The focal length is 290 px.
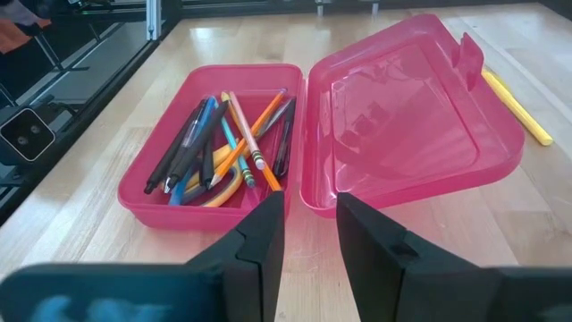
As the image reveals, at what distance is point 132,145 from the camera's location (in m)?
0.319

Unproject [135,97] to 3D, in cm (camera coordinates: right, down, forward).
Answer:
(-20.3, -8.5, 38.9)

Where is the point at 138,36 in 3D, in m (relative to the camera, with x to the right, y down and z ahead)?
(-0.276, -0.234, 0.538)

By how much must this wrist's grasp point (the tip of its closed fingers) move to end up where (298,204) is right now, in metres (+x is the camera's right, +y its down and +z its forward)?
(0.001, 0.019, 0.140)

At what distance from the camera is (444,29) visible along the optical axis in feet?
0.837

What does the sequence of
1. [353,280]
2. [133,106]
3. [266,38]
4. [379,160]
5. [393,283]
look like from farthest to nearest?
1. [266,38]
2. [133,106]
3. [379,160]
4. [353,280]
5. [393,283]

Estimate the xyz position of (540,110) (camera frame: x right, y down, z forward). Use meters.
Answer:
(0.286, -0.057, 0.320)

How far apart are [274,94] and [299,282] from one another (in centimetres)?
22.5

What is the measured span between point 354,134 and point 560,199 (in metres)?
0.176

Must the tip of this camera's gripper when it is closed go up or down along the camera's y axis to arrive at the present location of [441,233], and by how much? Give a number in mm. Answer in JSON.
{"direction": "down", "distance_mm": 37}

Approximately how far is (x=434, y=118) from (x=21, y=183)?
14.80 inches

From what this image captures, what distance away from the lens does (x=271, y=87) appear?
355 millimetres

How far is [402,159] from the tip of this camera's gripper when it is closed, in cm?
12.7

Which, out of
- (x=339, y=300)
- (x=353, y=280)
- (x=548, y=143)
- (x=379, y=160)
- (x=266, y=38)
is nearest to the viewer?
(x=353, y=280)

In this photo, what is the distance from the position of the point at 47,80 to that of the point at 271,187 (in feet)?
7.502

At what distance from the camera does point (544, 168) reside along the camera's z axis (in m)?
0.260

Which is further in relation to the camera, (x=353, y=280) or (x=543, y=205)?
(x=543, y=205)

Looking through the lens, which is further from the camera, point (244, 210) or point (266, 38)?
point (266, 38)

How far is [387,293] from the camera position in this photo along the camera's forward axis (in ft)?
0.217

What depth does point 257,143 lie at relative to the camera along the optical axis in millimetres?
301

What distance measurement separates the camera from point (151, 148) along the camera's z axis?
0.865 ft

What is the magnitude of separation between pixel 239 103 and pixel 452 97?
0.227 meters

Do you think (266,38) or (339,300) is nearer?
(339,300)

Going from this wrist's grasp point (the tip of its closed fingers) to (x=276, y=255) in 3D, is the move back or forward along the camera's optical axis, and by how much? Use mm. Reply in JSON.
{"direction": "back", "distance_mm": 28}

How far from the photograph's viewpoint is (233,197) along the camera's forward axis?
0.833 feet

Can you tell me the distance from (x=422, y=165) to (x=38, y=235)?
0.310m

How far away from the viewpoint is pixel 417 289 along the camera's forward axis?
2.13 inches
